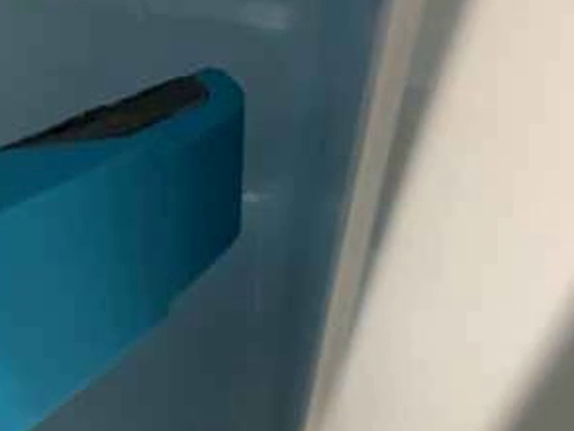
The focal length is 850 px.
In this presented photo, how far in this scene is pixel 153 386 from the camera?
196 millimetres

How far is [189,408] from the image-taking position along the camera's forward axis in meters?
0.192

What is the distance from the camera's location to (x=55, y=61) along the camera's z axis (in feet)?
0.790

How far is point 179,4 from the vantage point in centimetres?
23.3

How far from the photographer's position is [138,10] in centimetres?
23.3
